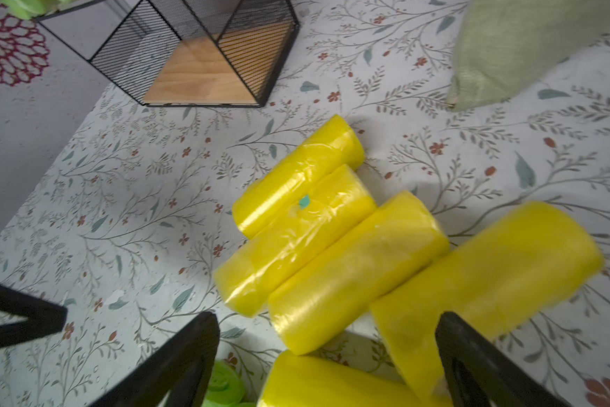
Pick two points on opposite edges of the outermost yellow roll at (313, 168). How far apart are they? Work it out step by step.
True size ≈ 13.4 cm
Edges: (240, 230), (355, 133)
Size in the image = √((355 − 240)² + (230 − 133)²) = 150 px
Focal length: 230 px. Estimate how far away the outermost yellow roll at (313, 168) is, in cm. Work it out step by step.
Distance from the camera = focal length × true size / size in the image = 230 × 13.4 / 150 = 20.5 cm
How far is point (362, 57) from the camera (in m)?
0.32
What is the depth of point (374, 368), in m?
0.17
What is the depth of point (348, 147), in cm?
21.6
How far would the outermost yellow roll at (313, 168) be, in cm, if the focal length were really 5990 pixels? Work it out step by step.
Distance from the camera = focal length × true size / size in the image = 5990 × 13.4 / 150 = 535.1 cm
